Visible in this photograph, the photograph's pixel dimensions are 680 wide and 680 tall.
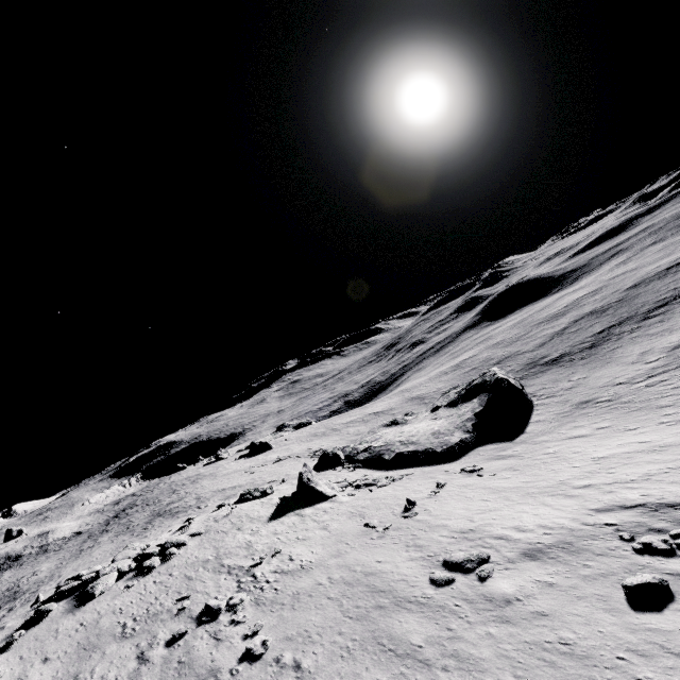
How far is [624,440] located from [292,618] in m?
24.1

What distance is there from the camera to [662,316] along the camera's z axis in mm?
47375

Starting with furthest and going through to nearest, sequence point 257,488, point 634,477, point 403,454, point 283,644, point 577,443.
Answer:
point 403,454 > point 257,488 > point 577,443 > point 634,477 > point 283,644

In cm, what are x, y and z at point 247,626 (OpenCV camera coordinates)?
(-404, 1244, 1477)

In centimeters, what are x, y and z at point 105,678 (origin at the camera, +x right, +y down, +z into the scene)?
(-936, 1351, 1358)

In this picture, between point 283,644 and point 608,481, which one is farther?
point 608,481

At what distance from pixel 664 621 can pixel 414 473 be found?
2203 centimetres

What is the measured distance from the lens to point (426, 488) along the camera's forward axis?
86.0 feet

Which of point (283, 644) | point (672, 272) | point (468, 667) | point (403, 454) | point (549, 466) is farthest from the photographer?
point (672, 272)

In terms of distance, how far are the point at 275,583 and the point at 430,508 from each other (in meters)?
10.3

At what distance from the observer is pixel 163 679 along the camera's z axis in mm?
13031

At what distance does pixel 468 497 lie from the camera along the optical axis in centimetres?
2227

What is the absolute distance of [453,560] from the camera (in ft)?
50.5

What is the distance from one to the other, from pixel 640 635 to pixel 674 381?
1189 inches

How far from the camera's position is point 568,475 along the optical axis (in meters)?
21.4

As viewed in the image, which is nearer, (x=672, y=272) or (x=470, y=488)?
(x=470, y=488)

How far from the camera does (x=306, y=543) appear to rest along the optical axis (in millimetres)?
20766

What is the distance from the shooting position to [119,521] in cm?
5562

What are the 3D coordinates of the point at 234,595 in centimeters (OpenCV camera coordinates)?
(-524, 1266, 1684)

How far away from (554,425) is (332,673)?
30760 millimetres

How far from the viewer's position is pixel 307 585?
653 inches

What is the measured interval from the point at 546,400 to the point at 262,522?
37.0m

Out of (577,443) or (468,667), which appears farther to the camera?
(577,443)
